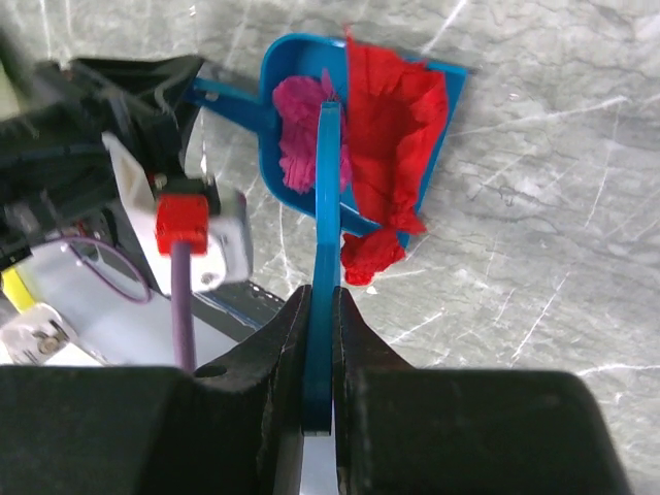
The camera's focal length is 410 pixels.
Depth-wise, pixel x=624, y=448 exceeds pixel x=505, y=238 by 5 cm.
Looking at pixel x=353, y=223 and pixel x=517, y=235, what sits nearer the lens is pixel x=517, y=235.
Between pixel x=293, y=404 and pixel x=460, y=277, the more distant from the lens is pixel x=460, y=277.
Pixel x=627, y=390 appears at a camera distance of 26 cm.
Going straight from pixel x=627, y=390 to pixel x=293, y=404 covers 29 cm.
